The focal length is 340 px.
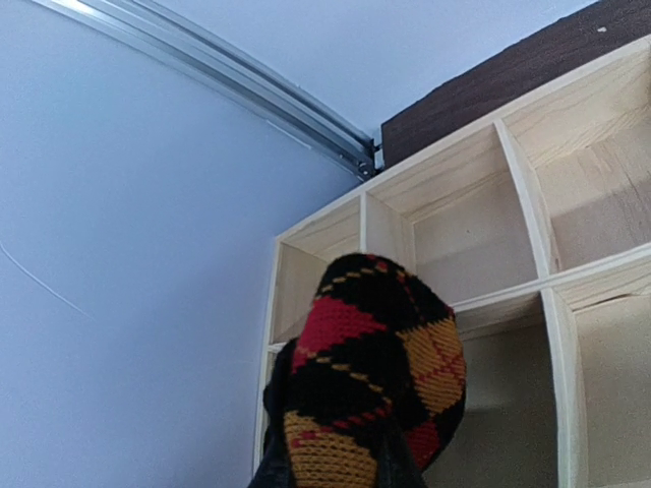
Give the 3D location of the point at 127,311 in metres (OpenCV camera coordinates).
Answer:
(-0.117, 0.032, 0.167)

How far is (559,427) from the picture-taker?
0.080m

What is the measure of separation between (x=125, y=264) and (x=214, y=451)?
0.123 m

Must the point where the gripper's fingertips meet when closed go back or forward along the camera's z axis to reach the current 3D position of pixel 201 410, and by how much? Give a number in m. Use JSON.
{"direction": "forward", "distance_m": 0.085}

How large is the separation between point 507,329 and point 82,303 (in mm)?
219

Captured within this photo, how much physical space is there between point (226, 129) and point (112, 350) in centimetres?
18.4

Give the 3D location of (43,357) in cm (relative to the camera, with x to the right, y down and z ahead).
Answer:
(-14.8, 5.2, 12.4)

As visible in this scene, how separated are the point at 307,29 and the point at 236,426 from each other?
28.9 cm

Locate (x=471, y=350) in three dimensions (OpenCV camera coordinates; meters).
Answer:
(0.070, 0.049, 0.161)

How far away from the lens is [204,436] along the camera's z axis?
0.174m

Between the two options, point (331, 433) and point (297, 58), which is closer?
point (331, 433)

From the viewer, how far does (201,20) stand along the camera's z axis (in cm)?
21.6

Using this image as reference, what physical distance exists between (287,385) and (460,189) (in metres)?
0.156

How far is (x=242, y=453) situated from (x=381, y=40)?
314mm

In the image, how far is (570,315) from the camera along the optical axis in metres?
0.116

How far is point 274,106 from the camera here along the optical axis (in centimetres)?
27.6

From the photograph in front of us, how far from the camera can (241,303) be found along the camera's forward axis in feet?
0.728

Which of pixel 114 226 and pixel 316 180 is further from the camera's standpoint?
pixel 316 180

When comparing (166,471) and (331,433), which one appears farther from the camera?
(166,471)

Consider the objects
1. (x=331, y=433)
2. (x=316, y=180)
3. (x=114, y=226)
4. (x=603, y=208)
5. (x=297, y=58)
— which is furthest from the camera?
(x=316, y=180)

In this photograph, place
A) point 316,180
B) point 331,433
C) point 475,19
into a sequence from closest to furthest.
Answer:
point 331,433
point 475,19
point 316,180

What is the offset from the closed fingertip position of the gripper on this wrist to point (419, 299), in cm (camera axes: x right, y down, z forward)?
(2.4, -3.9, 0.6)

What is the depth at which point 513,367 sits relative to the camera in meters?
0.141

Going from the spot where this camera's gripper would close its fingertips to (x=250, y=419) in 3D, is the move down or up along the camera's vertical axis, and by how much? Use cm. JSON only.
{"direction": "down", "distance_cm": 5.4}

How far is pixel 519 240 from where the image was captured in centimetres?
16.1

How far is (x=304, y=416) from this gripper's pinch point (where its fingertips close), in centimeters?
3.1

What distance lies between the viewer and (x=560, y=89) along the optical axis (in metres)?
0.119
